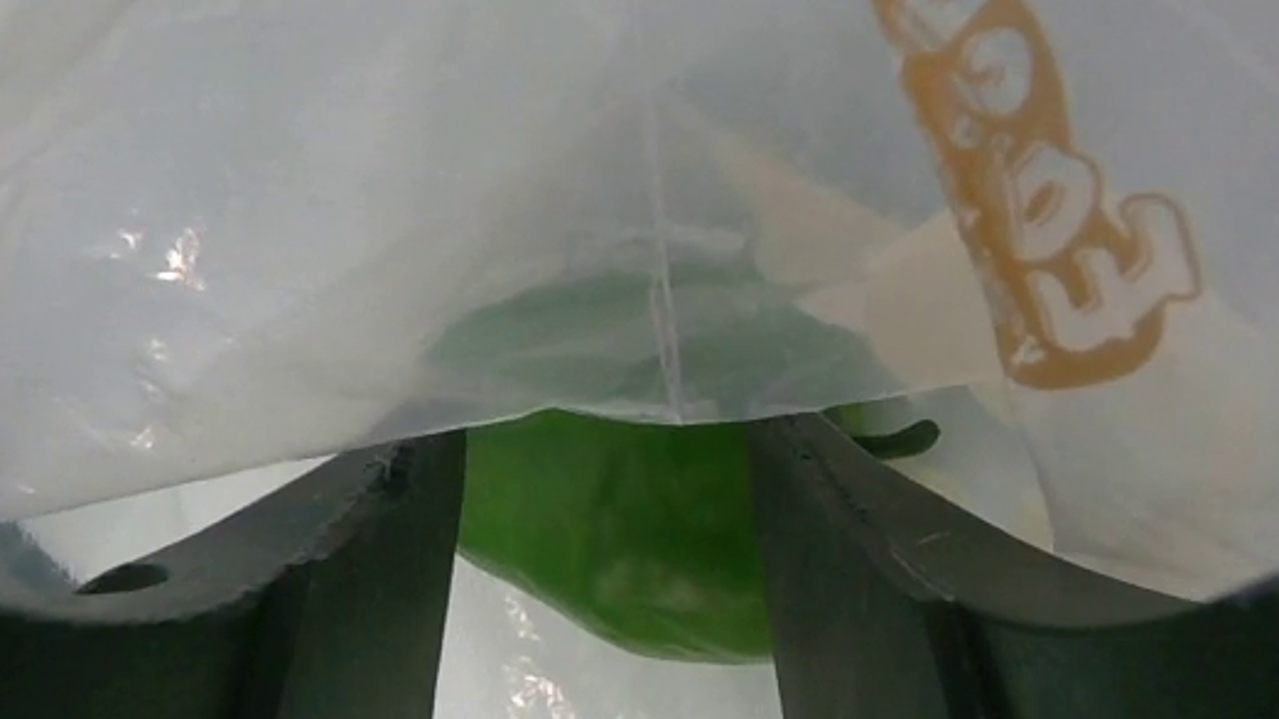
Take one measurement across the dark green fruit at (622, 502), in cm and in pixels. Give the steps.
Physical size ≈ 3.8 cm
Endpoints: (611, 644), (629, 423)
Size in pixels = sqrt((629 - 611)^2 + (644 - 423)^2) = 222 px
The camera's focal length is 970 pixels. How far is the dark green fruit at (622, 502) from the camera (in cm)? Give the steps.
Depth = focal length * physical size / size in pixels = 970 * 3.8 / 222 = 16.6 cm
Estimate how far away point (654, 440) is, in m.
0.167
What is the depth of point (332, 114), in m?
0.266
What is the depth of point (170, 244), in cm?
28.7
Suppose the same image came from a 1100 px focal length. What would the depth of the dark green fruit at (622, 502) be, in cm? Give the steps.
Depth = focal length * physical size / size in pixels = 1100 * 3.8 / 222 = 18.8 cm
